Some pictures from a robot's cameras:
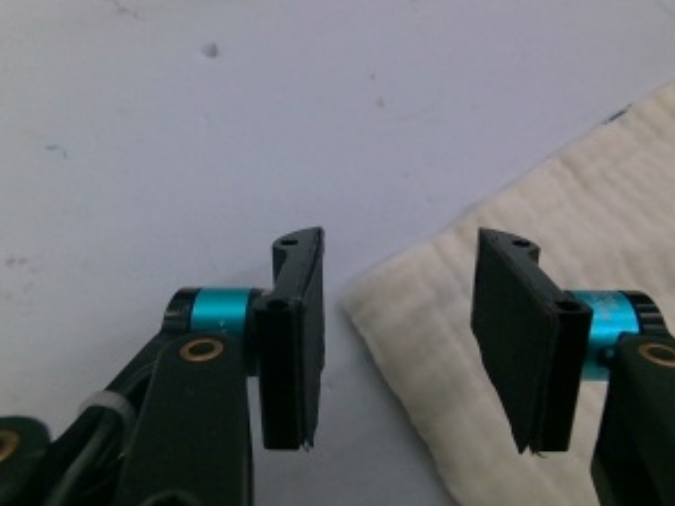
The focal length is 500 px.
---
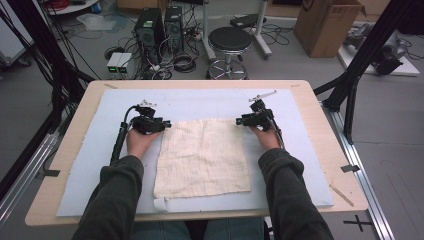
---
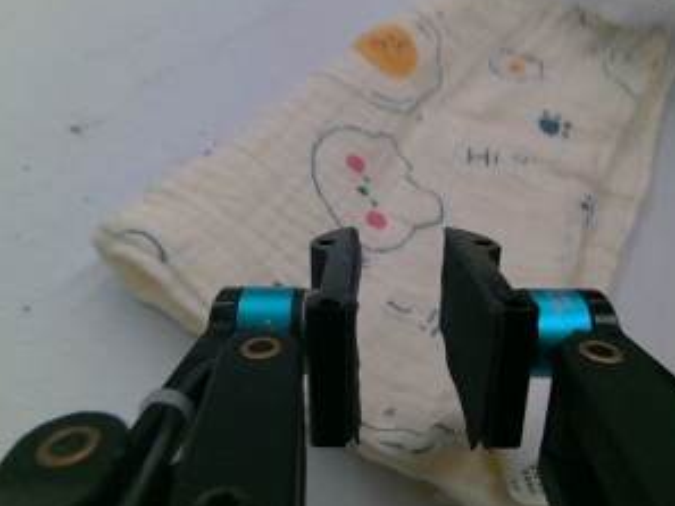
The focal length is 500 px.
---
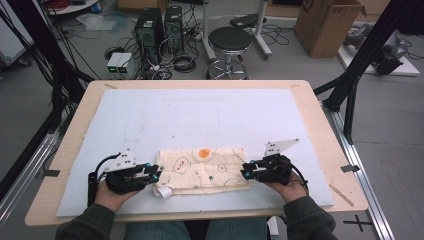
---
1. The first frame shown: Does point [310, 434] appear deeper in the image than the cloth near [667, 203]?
no
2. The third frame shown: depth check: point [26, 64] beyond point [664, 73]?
no
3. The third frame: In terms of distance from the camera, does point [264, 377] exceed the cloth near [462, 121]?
no
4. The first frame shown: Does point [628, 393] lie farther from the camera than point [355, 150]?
no
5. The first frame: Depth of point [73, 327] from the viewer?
The depth is 0.116 m.
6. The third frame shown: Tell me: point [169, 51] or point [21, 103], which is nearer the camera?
I'd say point [21, 103].
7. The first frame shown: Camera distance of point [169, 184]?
Somewhere near 0.139 m.
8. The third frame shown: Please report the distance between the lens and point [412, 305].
The depth is 0.168 m.
